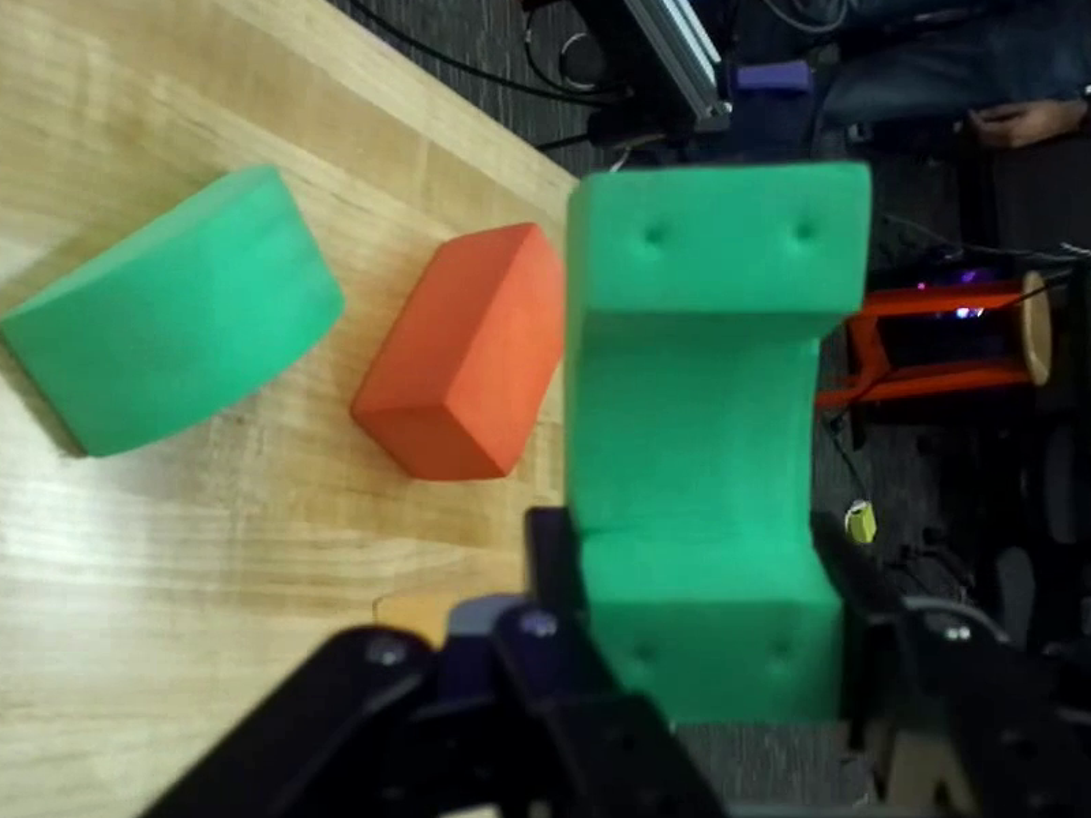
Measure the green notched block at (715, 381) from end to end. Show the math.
Physical size ≈ 7.9 cm
Edges: (709, 721), (719, 169)
Apparent size = √((719 − 709)² + (721 − 169)²) = 552 px
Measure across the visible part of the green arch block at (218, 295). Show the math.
Physical size ≈ 6.8 cm
Edges: (51, 402), (311, 237)
Apparent size = √((311 − 51)² + (402 − 237)²) = 308 px
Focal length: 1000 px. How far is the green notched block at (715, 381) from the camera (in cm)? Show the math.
Distance from the camera = focal length × physical size / apparent size = 1000 × 7.9 / 552 = 14.3 cm
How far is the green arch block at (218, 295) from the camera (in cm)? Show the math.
Distance from the camera = focal length × physical size / apparent size = 1000 × 6.8 / 308 = 22.1 cm
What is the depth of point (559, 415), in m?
0.383
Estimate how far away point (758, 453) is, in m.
0.154
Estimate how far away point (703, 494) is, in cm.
15.5
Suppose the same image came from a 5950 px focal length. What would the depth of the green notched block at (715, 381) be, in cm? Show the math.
Distance from the camera = focal length × physical size / apparent size = 5950 × 7.9 / 552 = 85.2 cm
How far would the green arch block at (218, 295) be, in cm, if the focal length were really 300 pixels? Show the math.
Distance from the camera = focal length × physical size / apparent size = 300 × 6.8 / 308 = 6.6 cm
